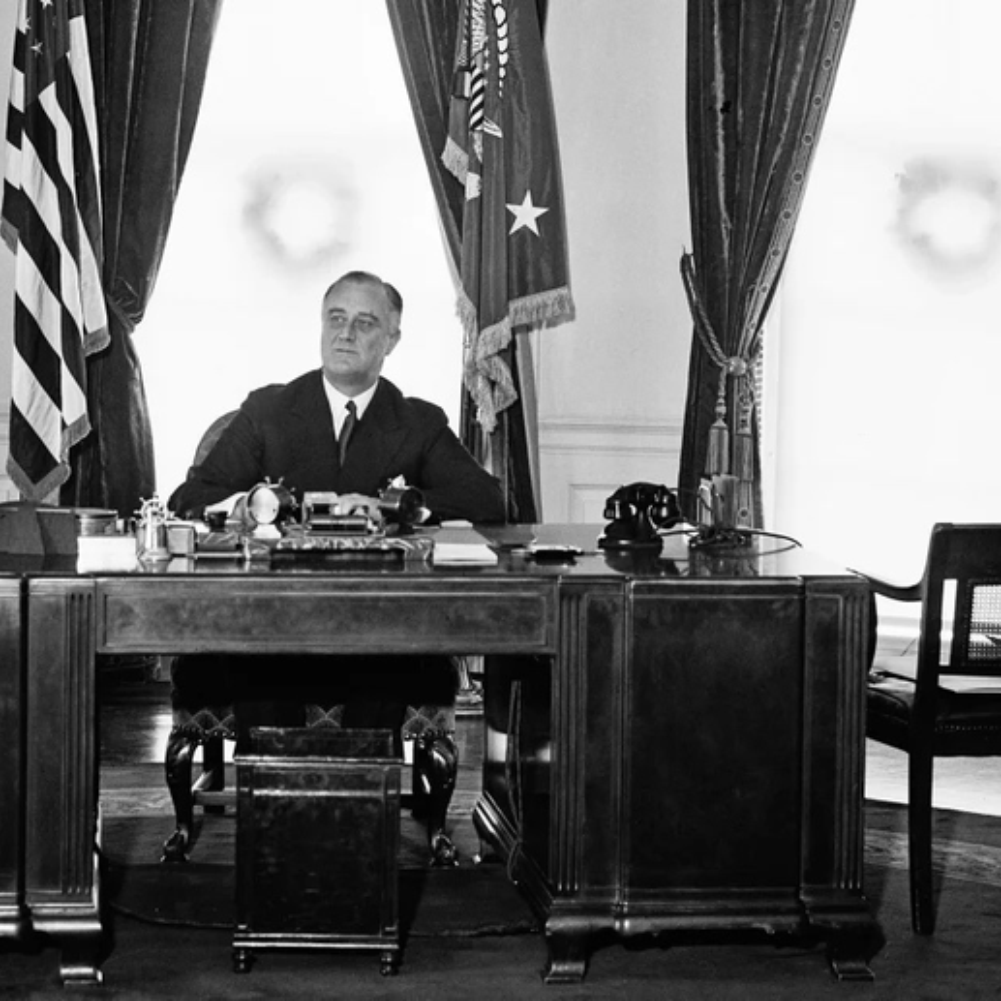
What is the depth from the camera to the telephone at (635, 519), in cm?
431.2
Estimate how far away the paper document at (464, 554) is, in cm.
393.0
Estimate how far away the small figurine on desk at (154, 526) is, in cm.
393.0
